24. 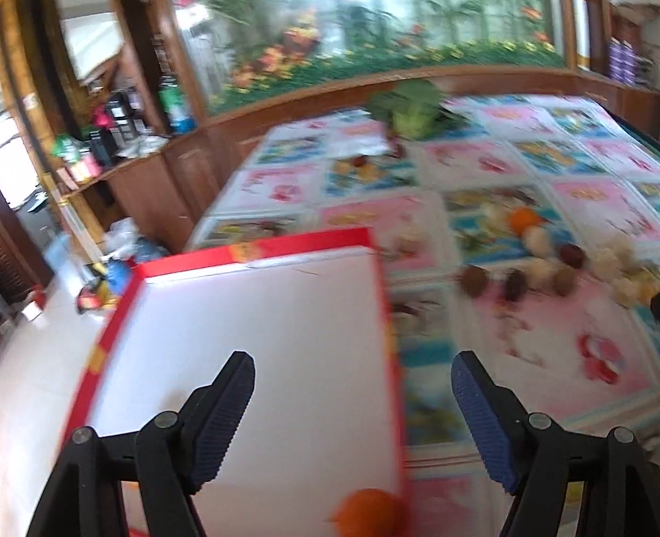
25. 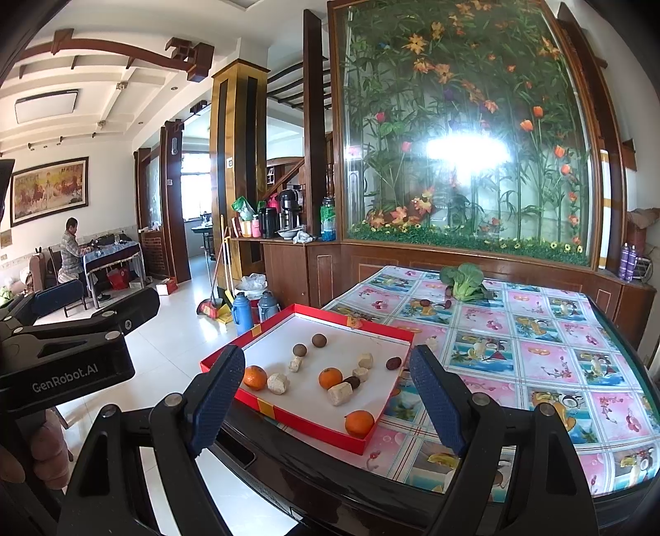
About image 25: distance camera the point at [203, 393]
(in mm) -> ~76 millimeters
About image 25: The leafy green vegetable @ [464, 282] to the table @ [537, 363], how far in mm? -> ~320 millimeters
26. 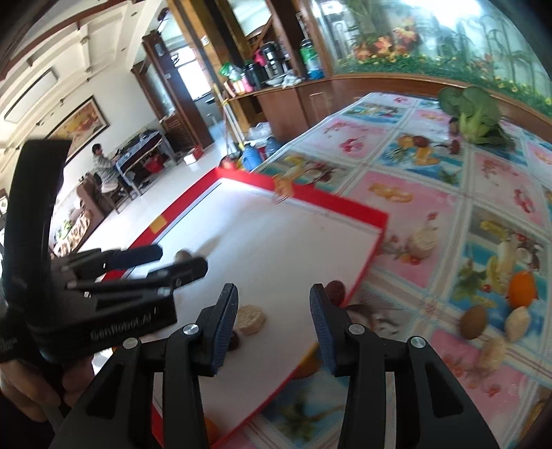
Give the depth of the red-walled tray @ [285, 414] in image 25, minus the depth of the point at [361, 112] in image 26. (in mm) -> -128 millimeters
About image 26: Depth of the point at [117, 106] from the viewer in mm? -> ~3021 millimeters
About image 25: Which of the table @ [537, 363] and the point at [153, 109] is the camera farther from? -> The point at [153, 109]
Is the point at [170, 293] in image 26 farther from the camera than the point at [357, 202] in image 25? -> Nope
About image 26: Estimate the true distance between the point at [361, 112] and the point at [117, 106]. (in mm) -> ~5054 millimeters
